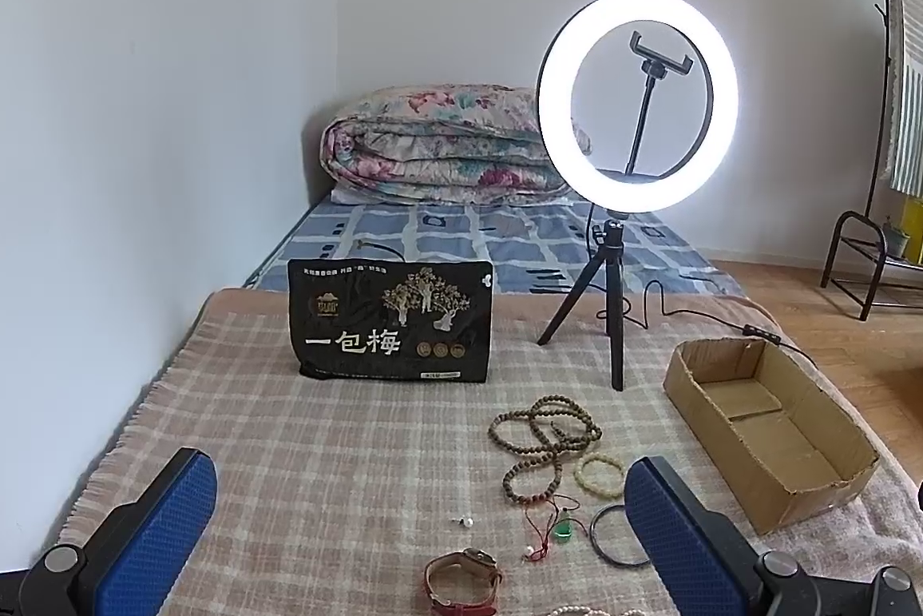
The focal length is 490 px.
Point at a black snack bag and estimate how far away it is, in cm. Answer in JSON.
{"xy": [363, 318], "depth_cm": 56.8}
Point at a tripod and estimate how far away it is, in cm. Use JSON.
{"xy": [607, 256], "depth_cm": 56.6}
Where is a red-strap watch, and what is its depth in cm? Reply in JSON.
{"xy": [474, 563], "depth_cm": 34.6}
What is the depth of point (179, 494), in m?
0.088
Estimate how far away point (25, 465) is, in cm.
33.3
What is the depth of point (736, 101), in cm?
44.6
